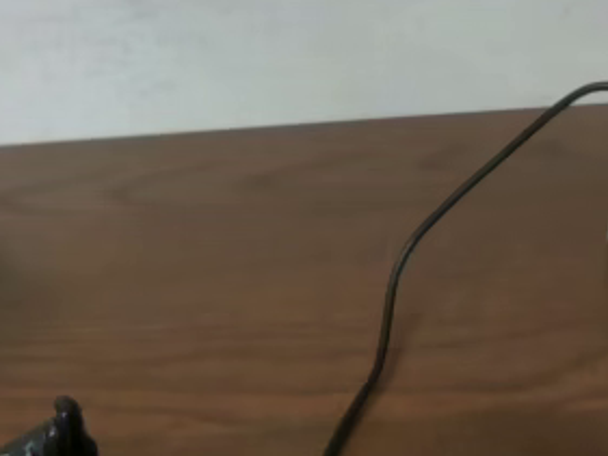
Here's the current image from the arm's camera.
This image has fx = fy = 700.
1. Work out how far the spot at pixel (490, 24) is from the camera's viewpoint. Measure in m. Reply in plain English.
Relative to the camera, the spot at pixel (490, 24) sits at a depth of 0.561 m.
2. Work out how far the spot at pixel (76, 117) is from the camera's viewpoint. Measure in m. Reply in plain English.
Relative to the camera, the spot at pixel (76, 117) sits at a depth of 0.652 m.
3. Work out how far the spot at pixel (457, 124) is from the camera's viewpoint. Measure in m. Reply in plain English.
Relative to the camera, the spot at pixel (457, 124) sits at a depth of 0.581 m.
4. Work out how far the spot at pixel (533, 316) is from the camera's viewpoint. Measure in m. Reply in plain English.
Relative to the camera, the spot at pixel (533, 316) sits at a depth of 0.361 m.
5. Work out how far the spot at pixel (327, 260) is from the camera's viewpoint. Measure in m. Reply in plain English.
Relative to the camera, the spot at pixel (327, 260) sits at a depth of 0.438 m.
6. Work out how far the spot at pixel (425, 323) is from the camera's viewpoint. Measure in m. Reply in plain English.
Relative to the camera, the spot at pixel (425, 323) sits at a depth of 0.372 m.
